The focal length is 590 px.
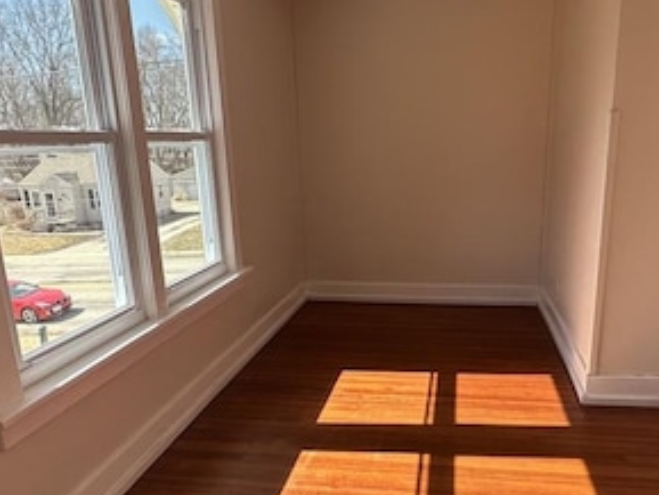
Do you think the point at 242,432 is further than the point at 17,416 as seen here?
Yes

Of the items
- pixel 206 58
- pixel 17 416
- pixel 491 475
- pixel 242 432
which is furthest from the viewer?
pixel 206 58

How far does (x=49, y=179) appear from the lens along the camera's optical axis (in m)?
2.15

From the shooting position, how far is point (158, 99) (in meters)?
2.92

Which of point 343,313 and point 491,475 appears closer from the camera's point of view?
point 491,475

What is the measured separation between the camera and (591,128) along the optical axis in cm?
300

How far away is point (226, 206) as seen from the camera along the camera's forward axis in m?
3.46

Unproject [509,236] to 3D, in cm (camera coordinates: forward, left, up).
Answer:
(455, -144, 7)

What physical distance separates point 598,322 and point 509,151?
80.1 inches

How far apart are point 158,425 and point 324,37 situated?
3161 millimetres

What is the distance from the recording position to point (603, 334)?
2753 mm

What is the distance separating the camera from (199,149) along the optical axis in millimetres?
3339

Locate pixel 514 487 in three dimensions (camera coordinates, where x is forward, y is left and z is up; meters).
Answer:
(2.16, -0.73, -0.94)

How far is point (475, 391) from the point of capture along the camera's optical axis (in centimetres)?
304

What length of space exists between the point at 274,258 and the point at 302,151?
101 cm

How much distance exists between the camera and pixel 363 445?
2545 millimetres

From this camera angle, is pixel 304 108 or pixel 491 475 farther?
pixel 304 108

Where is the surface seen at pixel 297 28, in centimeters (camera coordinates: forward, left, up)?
(465, 20, 160)

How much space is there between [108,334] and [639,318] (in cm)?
238

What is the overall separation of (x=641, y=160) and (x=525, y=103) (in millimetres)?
1921

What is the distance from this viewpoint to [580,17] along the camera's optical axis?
3416 millimetres

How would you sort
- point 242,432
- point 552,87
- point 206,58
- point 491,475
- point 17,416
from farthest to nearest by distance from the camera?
point 552,87
point 206,58
point 242,432
point 491,475
point 17,416

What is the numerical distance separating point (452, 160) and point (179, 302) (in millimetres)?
2537
